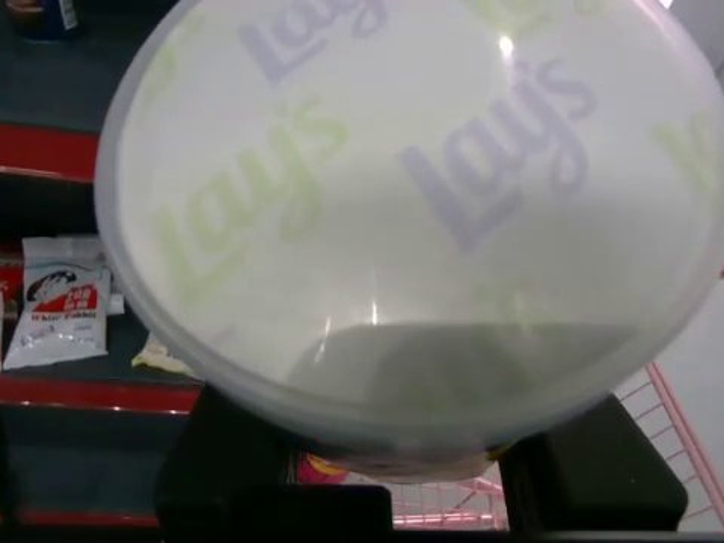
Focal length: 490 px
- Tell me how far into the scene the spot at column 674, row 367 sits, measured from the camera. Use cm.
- Roughly 159.8 centimeters.
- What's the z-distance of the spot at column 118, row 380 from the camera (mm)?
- About 696 millimeters from the camera.
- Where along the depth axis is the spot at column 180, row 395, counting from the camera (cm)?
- It's 71.0 centimeters away.
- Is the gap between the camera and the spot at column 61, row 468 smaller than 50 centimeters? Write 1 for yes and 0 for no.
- 0
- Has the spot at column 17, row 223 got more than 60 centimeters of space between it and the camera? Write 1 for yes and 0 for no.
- 1
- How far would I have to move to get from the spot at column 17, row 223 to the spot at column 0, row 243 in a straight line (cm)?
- Roughly 4.3 centimeters.
